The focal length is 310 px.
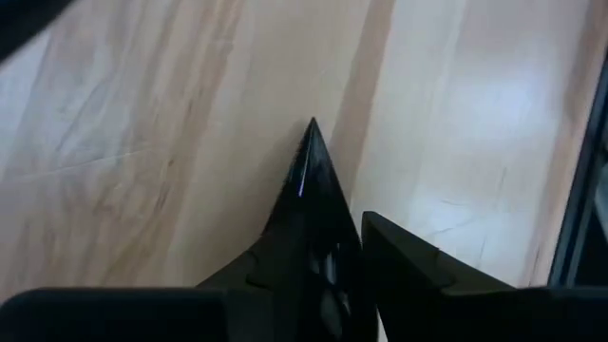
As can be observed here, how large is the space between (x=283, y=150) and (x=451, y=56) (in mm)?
87

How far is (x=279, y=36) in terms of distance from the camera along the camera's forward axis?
109mm

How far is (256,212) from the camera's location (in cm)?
11.0

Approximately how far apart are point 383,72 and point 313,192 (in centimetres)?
5.8

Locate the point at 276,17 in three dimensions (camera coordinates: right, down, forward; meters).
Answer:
(-0.010, -0.055, 0.108)

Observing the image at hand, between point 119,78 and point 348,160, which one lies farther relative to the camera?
point 348,160

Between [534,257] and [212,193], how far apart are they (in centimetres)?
16.5

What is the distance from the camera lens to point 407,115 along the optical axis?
0.13m

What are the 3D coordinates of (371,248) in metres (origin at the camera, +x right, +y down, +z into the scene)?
(0.020, 0.023, 0.094)

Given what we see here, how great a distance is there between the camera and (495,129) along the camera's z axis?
0.14m

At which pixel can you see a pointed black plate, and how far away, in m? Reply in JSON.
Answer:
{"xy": [309, 218], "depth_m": 0.102}

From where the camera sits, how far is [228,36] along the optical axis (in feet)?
0.34

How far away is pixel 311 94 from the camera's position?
11.4 cm

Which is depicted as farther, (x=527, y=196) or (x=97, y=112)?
(x=527, y=196)

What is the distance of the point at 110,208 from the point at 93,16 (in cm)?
5.8

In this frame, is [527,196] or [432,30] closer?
[432,30]

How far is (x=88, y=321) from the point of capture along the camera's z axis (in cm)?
3.6

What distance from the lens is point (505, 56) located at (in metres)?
0.14
